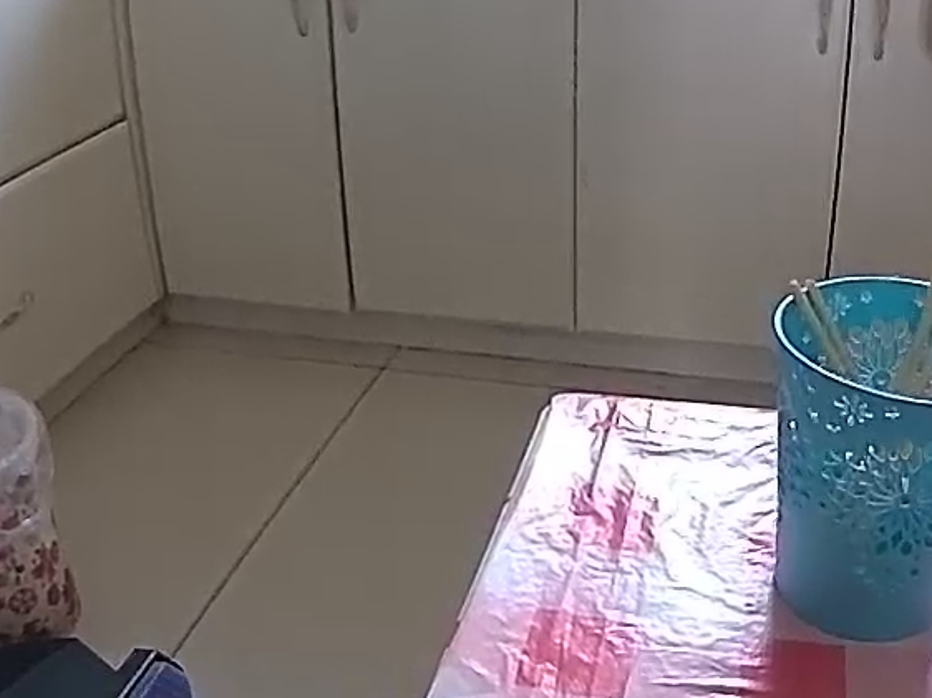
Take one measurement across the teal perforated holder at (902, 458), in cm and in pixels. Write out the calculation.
True span ≈ 19.0 cm
Opposite edges: (909, 279), (912, 633)
Span in pixels = √((912 - 909)² + (633 - 279)²) = 354 px
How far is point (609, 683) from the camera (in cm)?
48.9
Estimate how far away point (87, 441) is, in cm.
141.4
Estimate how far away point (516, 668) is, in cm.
49.2
